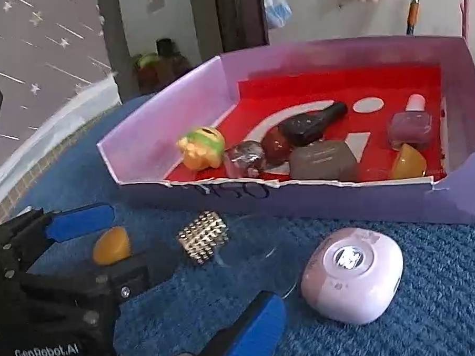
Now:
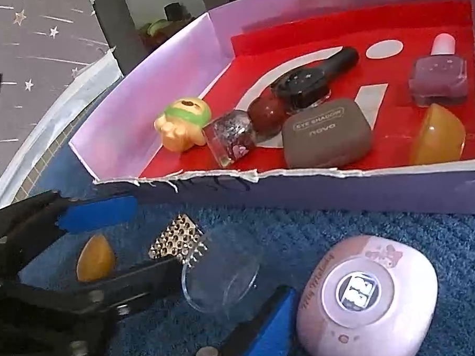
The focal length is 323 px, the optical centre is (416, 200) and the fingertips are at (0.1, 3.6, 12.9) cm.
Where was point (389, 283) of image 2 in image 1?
[370, 253]
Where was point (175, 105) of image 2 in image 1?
[197, 131]
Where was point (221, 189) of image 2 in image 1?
[244, 194]
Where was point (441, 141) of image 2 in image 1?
[409, 169]
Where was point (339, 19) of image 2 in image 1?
[331, 77]
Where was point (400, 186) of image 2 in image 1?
[379, 195]
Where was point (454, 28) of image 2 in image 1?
[425, 89]
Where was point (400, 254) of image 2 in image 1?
[378, 237]
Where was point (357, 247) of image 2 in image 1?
[348, 232]
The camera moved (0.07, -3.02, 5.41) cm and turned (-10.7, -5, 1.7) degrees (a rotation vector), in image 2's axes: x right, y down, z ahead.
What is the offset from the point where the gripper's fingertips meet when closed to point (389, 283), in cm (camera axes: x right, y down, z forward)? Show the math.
Match in image 1: (370, 253)
Lens distortion: small
With the camera's turn undone = (370, 253) rotated by (10.7, 5, -1.7) degrees = (400, 193)
Parallax in y = 193 - 283 = -90 px
Pixels from centre = 193 - 200 = -7 px
Depth = (focal length * move down - pixels from centre * move ahead) / parallax = (323 * (-3.02) - (-7) * 5.41) / (-90) = (-975.46 - (-37.87)) / (-90) = -937.59 / (-90) = 10.4 cm
Right of the camera = (x - centre x) * depth / focal length = (389 - 416) * 10.4 / 323 = -0.9 cm
Down from the camera = (y - centre y) * depth / focal length = (283 - 200) * 10.4 / 323 = 2.7 cm
From the fingertips = (right, down, depth) - fingertips = (-0.9, 2.7, 10.4) - (0.1, 3.6, 12.9) = (-1.0, -0.9, -2.5) cm
Between the fingers? maybe
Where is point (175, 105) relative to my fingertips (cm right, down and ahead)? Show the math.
Match in image 1: (197, 131)
Lens distortion: too large to triangulate
Depth by eye ~ 18.1 cm
Right of the camera ~ -17.7 cm
Down from the camera ~ -7.0 cm
From the fingertips = (right, down, depth) - fingertips = (-17.7, -7.0, 18.1) - (0.1, 3.6, 12.9) = (-17.8, -10.6, 5.2) cm
Between the fingers? no
